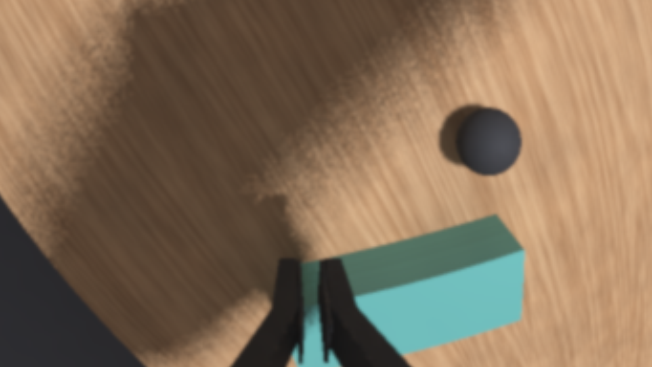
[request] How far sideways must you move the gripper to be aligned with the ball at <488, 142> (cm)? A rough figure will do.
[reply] 8 centimetres to the right.
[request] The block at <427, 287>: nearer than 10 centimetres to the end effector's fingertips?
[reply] Yes.
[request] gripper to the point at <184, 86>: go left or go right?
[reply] Left.
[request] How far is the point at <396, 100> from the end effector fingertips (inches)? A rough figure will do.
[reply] About 4 inches.
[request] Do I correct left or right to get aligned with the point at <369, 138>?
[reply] Right.
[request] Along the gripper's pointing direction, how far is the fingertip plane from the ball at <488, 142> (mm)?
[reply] About 37 millimetres.
